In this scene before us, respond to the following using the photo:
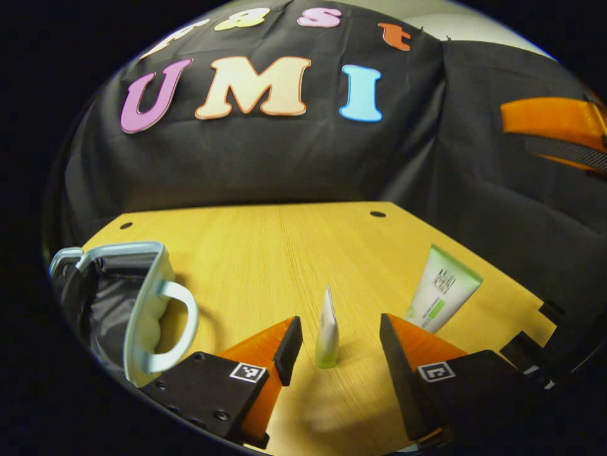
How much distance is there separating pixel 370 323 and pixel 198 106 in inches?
29.48

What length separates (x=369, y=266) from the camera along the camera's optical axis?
1.148ft

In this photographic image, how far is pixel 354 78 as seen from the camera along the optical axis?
1.666 ft

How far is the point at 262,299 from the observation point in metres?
0.274

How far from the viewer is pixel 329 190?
0.705m

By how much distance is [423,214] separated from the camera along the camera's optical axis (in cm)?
80.8

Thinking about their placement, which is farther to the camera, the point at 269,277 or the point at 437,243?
the point at 437,243

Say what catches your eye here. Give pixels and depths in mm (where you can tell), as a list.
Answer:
- bench [267, 253]: 393 mm
- suitcase [128, 304]
- slim white tube [326, 329]

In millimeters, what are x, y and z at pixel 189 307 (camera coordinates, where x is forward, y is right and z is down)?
(185, -133, 97)

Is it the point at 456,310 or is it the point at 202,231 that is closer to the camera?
the point at 456,310

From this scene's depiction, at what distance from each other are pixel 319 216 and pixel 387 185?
14.34 inches

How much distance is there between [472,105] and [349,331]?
104.5 cm

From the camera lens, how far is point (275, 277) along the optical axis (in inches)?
12.77

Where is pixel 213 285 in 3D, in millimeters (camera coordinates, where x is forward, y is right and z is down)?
(296, -151, 102)

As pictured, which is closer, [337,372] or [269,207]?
[337,372]

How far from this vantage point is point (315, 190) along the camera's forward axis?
0.695 m

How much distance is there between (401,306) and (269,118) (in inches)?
25.53

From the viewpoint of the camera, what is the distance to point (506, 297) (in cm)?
21.2
